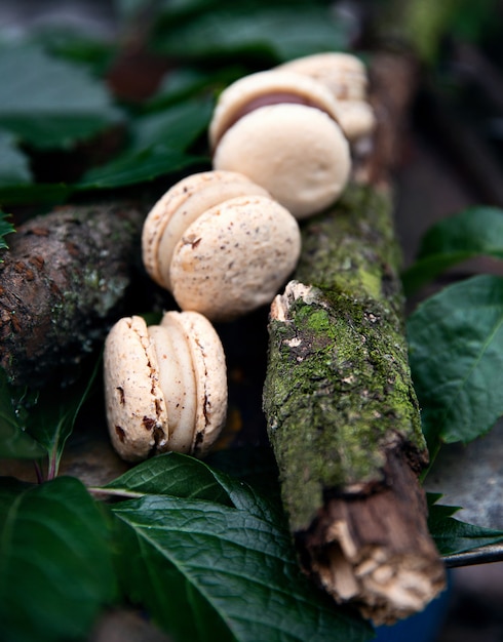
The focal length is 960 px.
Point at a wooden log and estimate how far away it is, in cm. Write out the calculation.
Location: (350, 407)
Endpoints: (366, 616), (387, 58)
Apparent span = sqrt((387 - 366)^2 + (616 - 58)^2) = 558 px
Physical span: about 15.5 cm
Depth = focal length * physical span / apparent span = 960 * 15.5 / 558 = 26.7 cm
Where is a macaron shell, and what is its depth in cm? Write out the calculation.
Location: (204, 376)
Endpoints: (196, 312), (206, 451)
Apparent span = sqrt((206 - 196)^2 + (451 - 312)^2) = 139 px
Physical span: about 4.2 cm
Depth = focal length * physical span / apparent span = 960 * 4.2 / 139 = 29.0 cm
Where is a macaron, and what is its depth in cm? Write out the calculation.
Location: (220, 245)
Endpoints: (144, 227), (296, 262)
Apparent span = sqrt((296 - 144)^2 + (262 - 227)^2) = 156 px
Physical span: about 5.1 cm
Depth = focal length * physical span / apparent span = 960 * 5.1 / 156 = 31.4 cm
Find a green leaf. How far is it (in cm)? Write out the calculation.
Location: (217, 561)
Endpoints: (110, 485), (366, 639)
Apparent span = sqrt((366 - 110)^2 + (639 - 485)^2) = 299 px
Physical span: about 8.1 cm
Depth = focal length * physical span / apparent span = 960 * 8.1 / 299 = 26.0 cm
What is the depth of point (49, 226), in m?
0.321
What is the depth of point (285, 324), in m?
0.296
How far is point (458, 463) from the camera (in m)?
0.320
